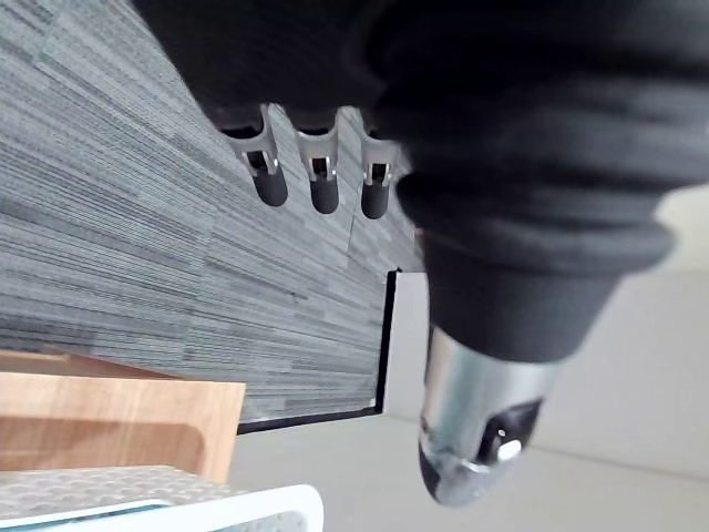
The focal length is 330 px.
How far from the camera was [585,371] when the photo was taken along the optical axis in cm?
105.6

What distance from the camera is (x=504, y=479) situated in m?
0.749

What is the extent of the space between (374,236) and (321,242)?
37.8 centimetres

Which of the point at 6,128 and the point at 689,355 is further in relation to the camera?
the point at 689,355

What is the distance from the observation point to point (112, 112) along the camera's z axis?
571 millimetres

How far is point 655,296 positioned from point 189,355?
4.268 ft

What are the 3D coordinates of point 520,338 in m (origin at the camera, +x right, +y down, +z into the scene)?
(0.036, 0.014, 0.075)

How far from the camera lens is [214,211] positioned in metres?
0.745

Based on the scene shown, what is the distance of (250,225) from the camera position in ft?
2.735

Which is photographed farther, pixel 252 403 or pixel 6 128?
pixel 252 403

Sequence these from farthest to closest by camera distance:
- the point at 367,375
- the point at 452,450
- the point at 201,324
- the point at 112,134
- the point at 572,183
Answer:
the point at 367,375 → the point at 201,324 → the point at 112,134 → the point at 452,450 → the point at 572,183

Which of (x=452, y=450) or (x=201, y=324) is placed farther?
(x=201, y=324)

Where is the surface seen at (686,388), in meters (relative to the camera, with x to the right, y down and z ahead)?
(0.907, 0.310, 0.930)

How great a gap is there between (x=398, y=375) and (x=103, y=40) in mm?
1272

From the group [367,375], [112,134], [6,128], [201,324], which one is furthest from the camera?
[367,375]

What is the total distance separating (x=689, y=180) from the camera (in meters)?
0.051

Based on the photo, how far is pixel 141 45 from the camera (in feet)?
2.001

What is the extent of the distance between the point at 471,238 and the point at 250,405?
0.881 metres

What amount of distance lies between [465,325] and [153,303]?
2.274ft

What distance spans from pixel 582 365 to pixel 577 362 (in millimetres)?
13

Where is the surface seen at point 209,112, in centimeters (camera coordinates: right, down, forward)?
(-4.3, -4.6, 9.4)

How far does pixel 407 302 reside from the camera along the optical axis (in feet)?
4.703

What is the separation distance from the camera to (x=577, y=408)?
3.401 ft
